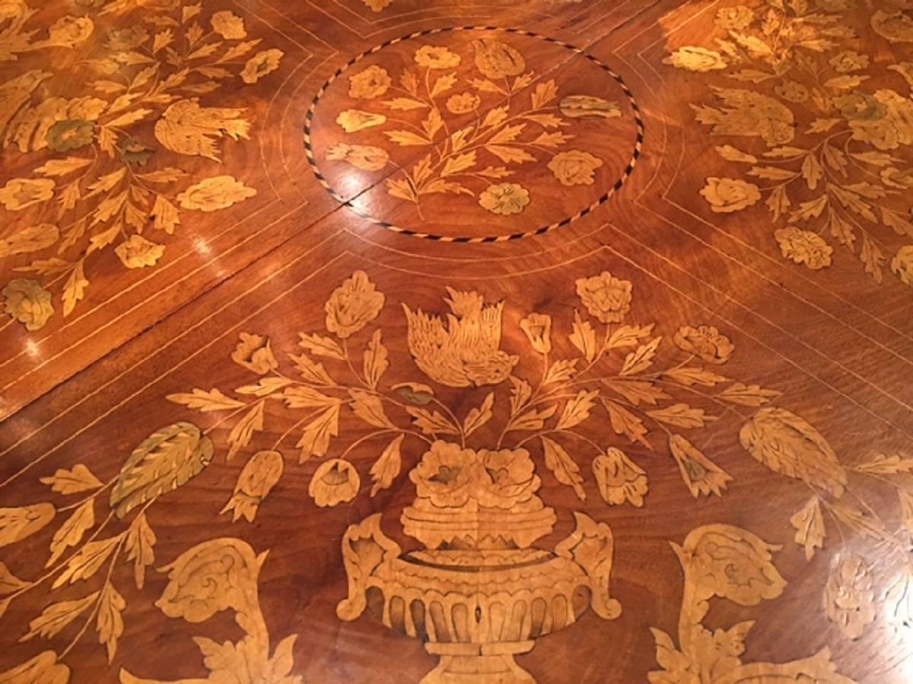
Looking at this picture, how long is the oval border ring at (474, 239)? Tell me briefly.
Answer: Roughly 290 millimeters at its longest.
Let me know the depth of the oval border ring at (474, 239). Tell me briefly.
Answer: About 1133 millimeters from the camera.
